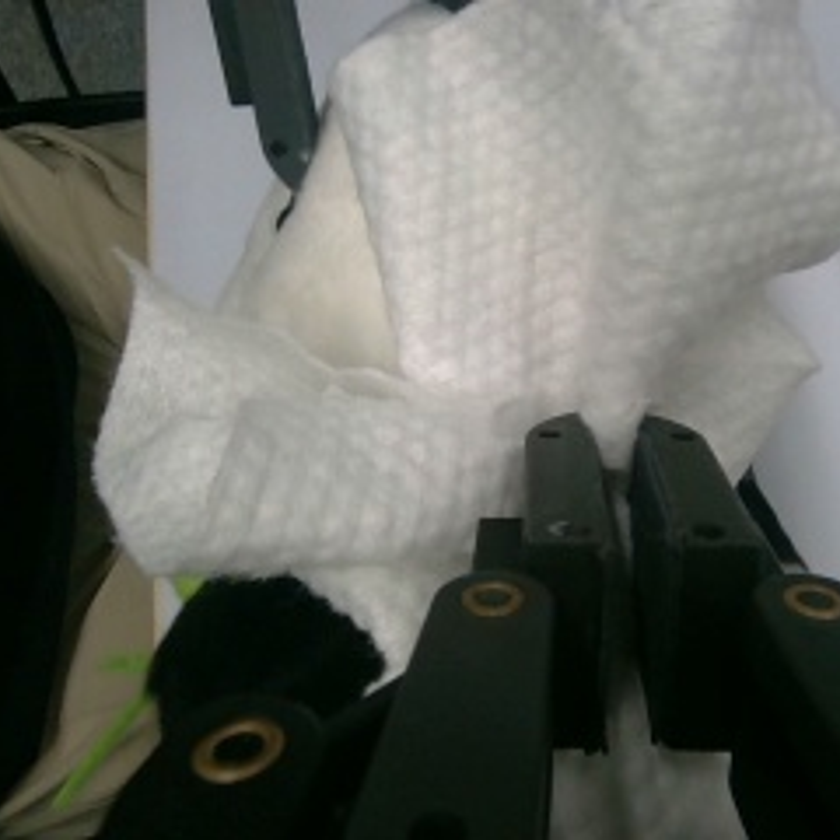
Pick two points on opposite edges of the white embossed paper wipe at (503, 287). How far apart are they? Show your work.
Actual size ≈ 11.5 cm
Opposite edges: (120, 538), (817, 83)
Apparent size = sqrt((817 - 120)^2 + (538 - 83)^2) = 832 px
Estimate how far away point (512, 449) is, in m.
0.12
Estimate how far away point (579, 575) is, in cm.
7.7
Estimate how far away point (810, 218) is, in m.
0.11
